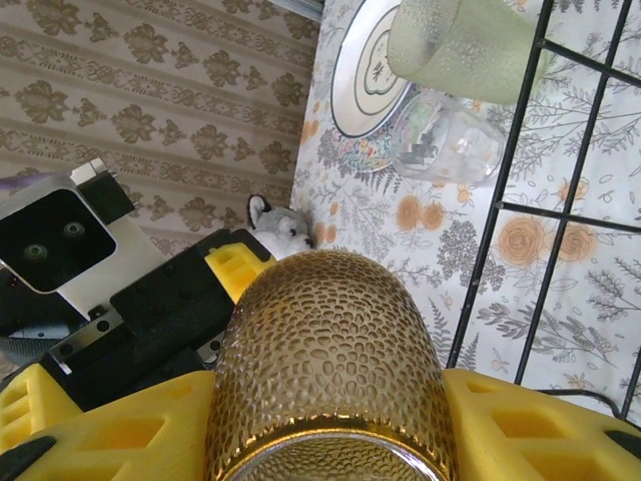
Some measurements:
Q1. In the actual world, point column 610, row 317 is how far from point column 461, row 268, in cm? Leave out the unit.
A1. 13.1

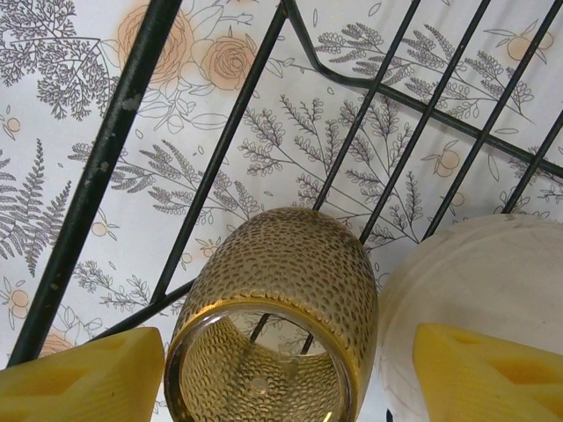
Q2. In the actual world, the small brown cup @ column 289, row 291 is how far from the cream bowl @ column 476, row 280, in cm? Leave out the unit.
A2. 7.1

